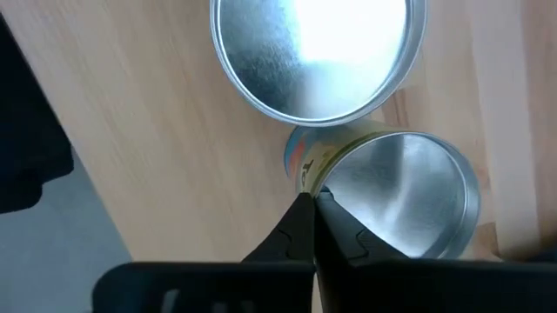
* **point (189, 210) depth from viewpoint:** 202 mm
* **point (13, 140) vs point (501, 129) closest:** Point (501, 129)
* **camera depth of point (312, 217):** 81 mm
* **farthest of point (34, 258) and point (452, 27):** Point (34, 258)
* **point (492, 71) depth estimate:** 234 mm
